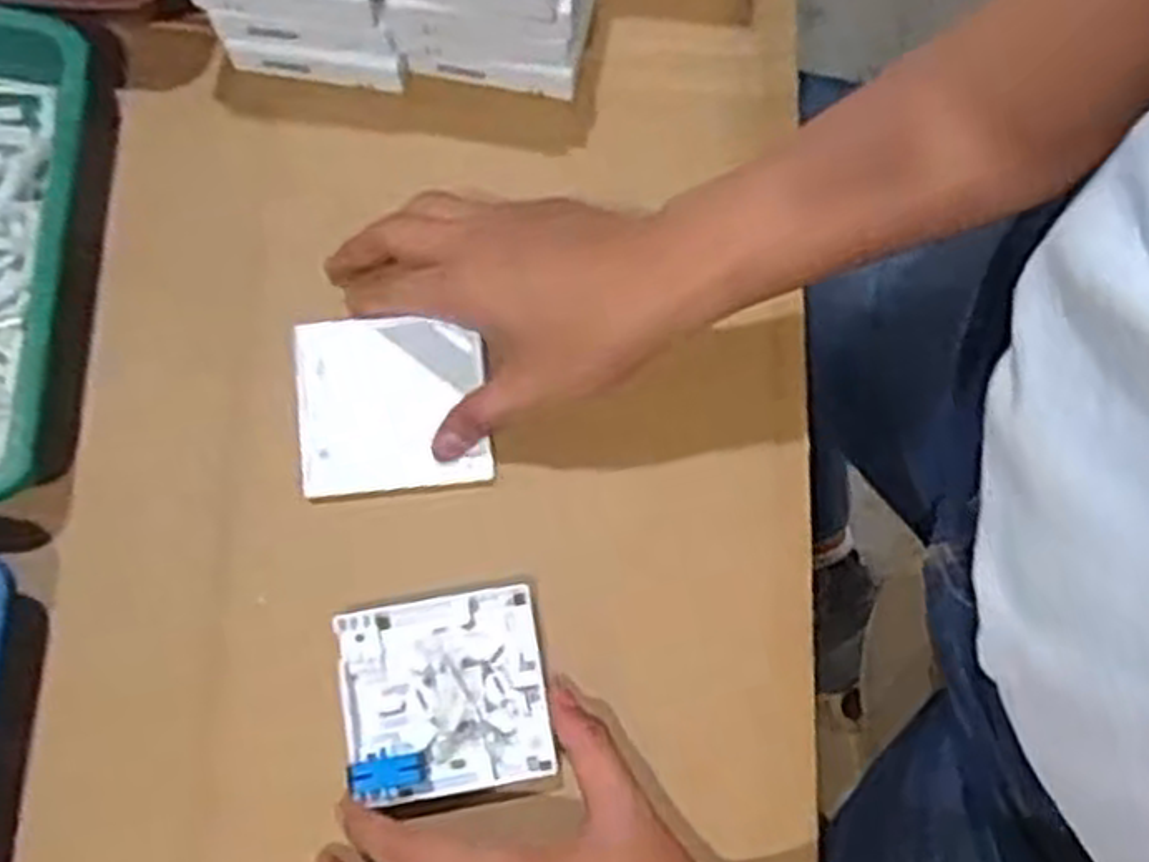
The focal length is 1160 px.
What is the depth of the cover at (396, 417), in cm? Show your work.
Edges: (298, 443), (491, 444)
Actual span ≈ 9.2 cm
Apparent span = sqrt((491 - 298)^2 + (444 - 443)^2) = 193 px
Depth = focal length * actual span / apparent span = 1160 * 9.2 / 193 = 55.3 cm
